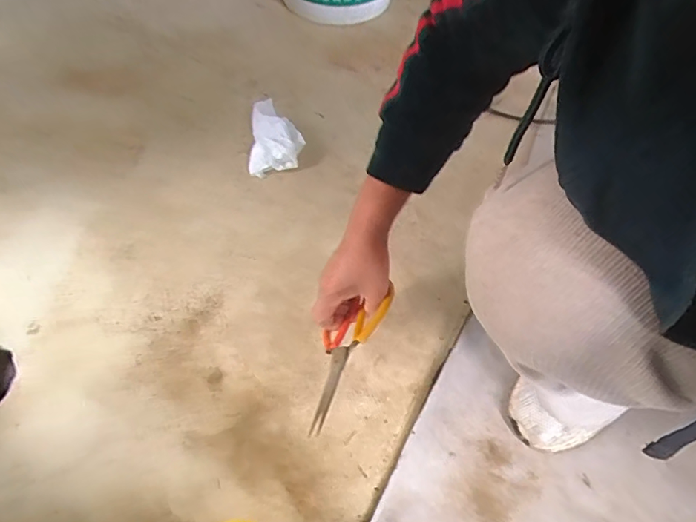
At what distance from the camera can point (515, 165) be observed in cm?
81.5

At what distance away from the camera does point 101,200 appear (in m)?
0.764

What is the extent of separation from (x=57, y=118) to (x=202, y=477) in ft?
2.163

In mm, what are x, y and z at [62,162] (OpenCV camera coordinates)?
(-483, -168, 790)

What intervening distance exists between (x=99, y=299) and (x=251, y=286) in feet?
0.710

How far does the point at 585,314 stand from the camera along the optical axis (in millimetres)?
238

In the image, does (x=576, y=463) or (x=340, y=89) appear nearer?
(x=576, y=463)

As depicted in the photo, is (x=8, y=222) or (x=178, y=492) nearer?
(x=178, y=492)

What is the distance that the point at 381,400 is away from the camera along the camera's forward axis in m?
0.596

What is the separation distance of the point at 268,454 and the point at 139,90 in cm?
68.9

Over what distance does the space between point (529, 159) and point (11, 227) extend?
864 millimetres

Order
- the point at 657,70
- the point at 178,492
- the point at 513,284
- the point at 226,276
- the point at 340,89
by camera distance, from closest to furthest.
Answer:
1. the point at 657,70
2. the point at 513,284
3. the point at 178,492
4. the point at 226,276
5. the point at 340,89

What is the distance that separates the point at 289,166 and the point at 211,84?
0.879 feet

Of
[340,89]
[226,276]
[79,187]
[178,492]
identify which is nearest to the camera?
[178,492]

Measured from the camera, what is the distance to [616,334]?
0.237 meters

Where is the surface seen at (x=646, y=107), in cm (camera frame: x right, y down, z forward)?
(12.0, -6.2, 18.8)

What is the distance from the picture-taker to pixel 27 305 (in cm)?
67.7

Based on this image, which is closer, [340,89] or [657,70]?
[657,70]

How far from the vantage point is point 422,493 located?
0.531 m

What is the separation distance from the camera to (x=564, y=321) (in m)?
0.245

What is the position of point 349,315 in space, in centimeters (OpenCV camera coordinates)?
(0.1, 6.7, 57.3)

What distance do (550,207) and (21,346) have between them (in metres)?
0.708

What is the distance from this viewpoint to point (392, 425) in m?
0.575
